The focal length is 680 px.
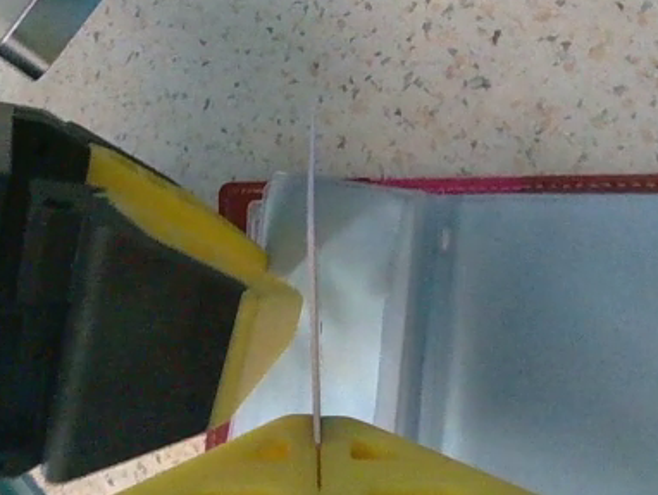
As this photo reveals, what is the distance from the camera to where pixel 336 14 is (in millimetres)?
195

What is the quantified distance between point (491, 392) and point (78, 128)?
0.13 m

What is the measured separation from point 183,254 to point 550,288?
0.09 metres

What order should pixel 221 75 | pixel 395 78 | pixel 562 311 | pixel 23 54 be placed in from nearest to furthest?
pixel 23 54
pixel 562 311
pixel 395 78
pixel 221 75

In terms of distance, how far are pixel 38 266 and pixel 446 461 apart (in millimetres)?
89

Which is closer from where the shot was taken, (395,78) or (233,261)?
(233,261)

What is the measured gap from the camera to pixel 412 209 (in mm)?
179

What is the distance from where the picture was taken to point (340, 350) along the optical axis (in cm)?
18.5

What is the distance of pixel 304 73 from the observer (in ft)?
0.67

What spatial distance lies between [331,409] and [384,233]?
5.0 cm

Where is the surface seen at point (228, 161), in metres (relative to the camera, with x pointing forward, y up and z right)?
(0.224, 0.029, -0.034)

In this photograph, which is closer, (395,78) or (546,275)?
(546,275)

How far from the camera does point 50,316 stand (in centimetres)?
13.4

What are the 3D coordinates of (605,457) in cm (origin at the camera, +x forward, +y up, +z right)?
(14.9, -4.5, 5.9)

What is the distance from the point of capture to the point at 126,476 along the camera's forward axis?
262mm

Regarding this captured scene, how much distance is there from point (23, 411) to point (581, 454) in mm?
120

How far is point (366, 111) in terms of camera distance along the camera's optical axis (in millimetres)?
191

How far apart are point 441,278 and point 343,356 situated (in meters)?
0.03

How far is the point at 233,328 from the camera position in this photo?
5.84 inches

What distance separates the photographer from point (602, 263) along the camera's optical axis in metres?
0.15

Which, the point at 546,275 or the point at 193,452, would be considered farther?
the point at 193,452

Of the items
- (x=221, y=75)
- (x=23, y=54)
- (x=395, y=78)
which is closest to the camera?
(x=23, y=54)

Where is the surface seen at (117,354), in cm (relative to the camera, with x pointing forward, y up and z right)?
(13.8, -2.2, -4.3)
